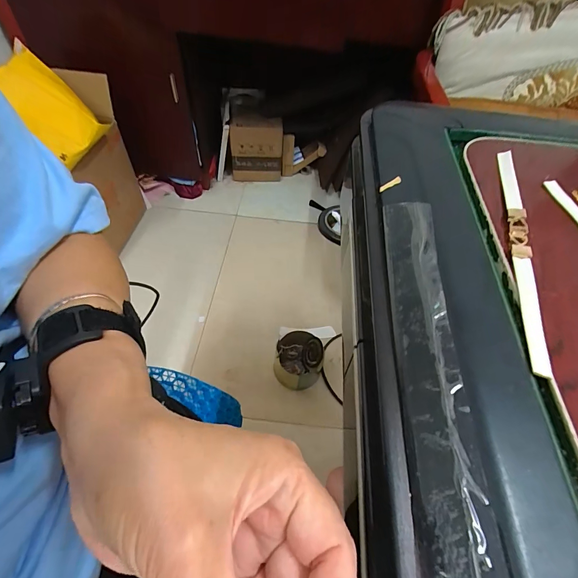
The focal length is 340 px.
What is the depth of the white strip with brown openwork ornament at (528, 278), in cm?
24.0
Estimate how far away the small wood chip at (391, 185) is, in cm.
27.8
